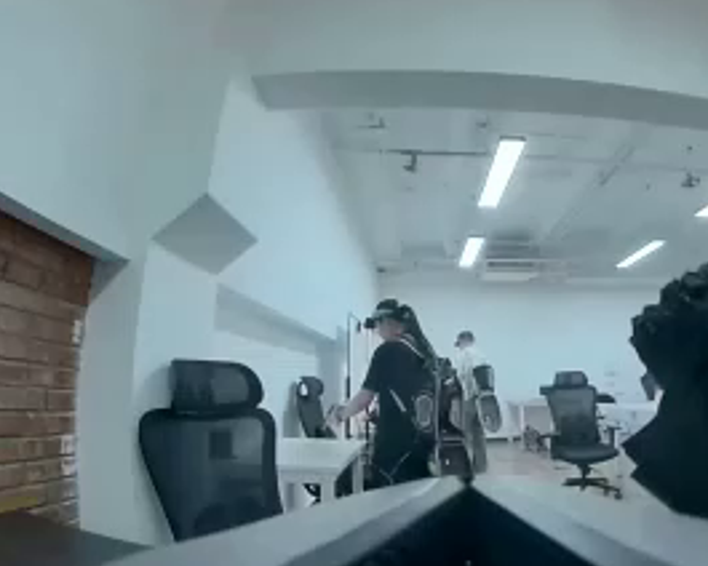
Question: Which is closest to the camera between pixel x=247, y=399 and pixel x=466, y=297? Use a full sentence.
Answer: For pixel x=247, y=399 versus pixel x=466, y=297, closer to the camera is pixel x=247, y=399.

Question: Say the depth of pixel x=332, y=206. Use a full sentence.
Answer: The camera depth at pixel x=332, y=206 is 11.7 feet.

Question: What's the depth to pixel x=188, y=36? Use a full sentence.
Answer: The picture puts pixel x=188, y=36 at a depth of 4.1 feet.

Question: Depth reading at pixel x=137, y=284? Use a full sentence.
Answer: Seen from the camera, pixel x=137, y=284 lies at a depth of 3.6 feet.

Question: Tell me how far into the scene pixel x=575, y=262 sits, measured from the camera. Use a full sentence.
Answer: Pixel x=575, y=262 appears at a camera distance of 15.3 feet.

